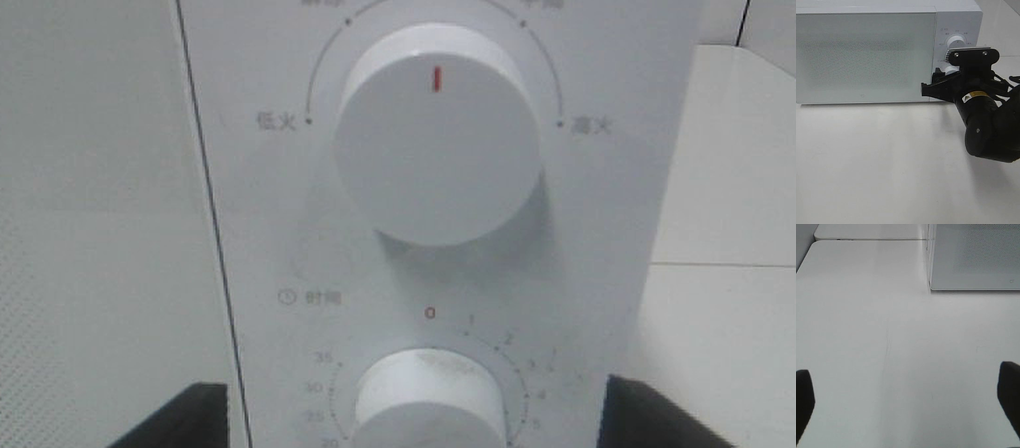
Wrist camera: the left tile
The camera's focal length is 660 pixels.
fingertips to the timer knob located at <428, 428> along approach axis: 2.0 centimeters
